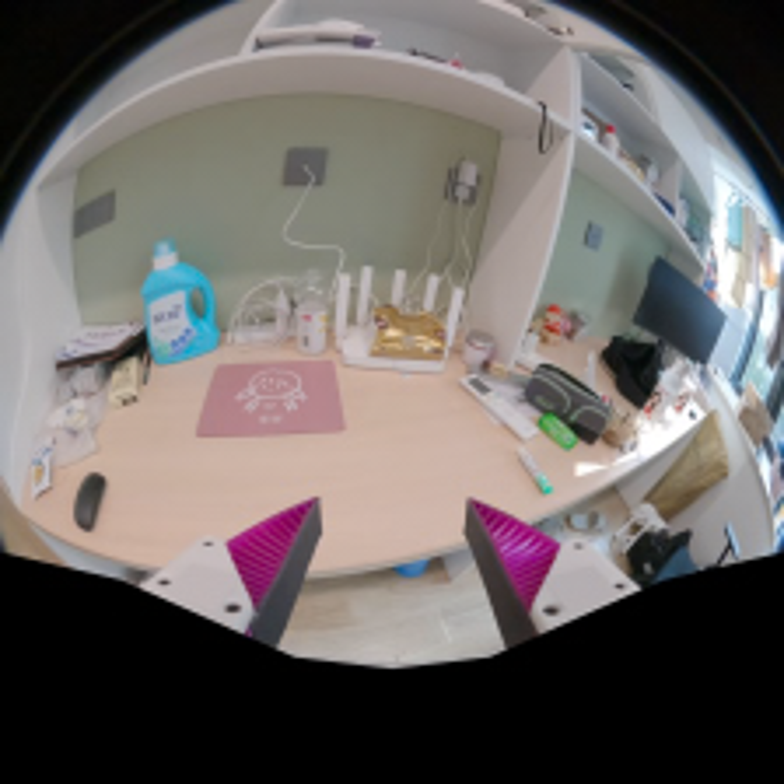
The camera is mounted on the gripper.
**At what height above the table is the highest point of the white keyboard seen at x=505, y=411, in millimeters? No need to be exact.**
20 millimeters

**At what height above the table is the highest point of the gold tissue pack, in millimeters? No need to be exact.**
110 millimeters

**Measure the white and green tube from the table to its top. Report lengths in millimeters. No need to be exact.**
19 millimeters

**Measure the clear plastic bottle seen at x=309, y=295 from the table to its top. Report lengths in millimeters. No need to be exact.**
175 millimeters

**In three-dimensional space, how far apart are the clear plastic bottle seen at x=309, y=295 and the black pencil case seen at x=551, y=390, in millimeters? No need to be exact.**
529 millimeters

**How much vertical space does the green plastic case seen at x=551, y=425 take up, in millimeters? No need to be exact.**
25 millimeters

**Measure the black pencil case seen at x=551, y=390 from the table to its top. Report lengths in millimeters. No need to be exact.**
94 millimeters

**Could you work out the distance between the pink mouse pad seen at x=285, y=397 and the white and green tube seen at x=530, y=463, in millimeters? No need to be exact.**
450 millimeters

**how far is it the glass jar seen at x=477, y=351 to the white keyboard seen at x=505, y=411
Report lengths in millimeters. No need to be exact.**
170 millimeters

